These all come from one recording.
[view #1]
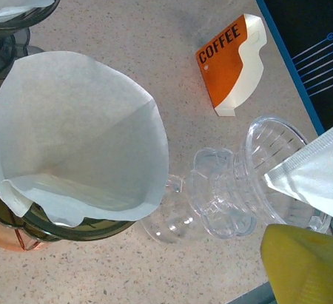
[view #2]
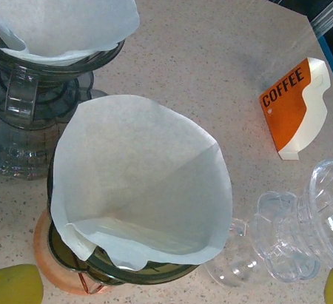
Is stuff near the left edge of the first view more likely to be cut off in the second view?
No
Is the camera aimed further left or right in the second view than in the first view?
Left
